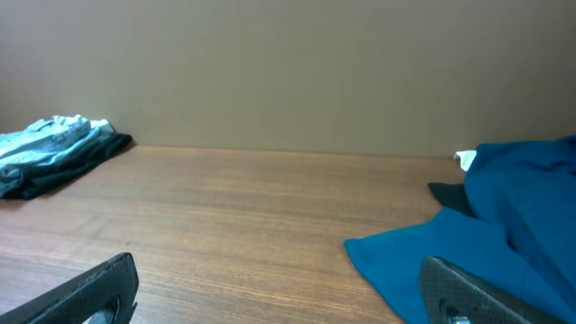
[request] Please identify which of point <36, 58> and point <56, 223> is nearest the camera.
[reply] Point <56, 223>.
[request] Next: depth of point <343, 199> minus depth of point <533, 292>. A rough figure will do.
[reply] Approx. 21 cm.
[request] What's the distance from my viewpoint to point <223, 243>? A rough figure will do.
[reply] Approx. 39 cm.
[request] Which has the larger distance to the camera, point <335, 141> or point <524, 231>?
[reply] Point <335, 141>.
[request] Not the pixel distance, the real one: how far is point <343, 199> from point <533, 292>? A rough figure will do.
[reply] Approx. 25 cm.
